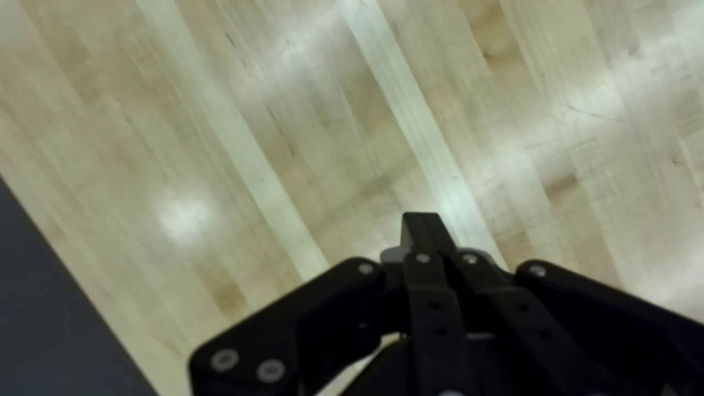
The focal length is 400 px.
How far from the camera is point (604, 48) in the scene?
0.991ft

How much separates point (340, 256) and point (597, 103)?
0.772 ft

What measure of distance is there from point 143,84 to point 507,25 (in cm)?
28.2

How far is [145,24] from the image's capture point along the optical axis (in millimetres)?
305

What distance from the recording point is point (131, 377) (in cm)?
37.8

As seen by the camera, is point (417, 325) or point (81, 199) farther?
point (81, 199)

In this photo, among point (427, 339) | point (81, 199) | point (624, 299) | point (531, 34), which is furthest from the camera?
point (81, 199)

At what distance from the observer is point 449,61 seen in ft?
1.008

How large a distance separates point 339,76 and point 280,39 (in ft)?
0.171

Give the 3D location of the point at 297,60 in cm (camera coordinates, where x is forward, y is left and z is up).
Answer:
(30.9, 4.2, 10.5)

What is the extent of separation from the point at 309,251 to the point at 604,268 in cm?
24.7

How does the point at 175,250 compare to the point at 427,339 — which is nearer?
the point at 427,339

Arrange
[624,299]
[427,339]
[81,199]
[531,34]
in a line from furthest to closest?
[81,199] > [531,34] > [624,299] > [427,339]

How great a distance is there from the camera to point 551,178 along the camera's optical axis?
12.74 inches

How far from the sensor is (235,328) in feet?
0.305

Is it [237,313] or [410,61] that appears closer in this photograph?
[410,61]

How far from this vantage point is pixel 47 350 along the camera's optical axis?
1.224ft

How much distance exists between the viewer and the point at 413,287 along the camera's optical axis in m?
0.106

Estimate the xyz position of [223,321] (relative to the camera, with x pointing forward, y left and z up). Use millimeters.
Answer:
(359, 115, -110)

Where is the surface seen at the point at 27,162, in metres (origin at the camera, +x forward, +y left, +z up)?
(0.328, 0.264, 0.029)

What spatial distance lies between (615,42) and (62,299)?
1.652 feet

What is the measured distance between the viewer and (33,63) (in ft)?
1.024

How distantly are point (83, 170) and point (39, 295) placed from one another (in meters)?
0.129
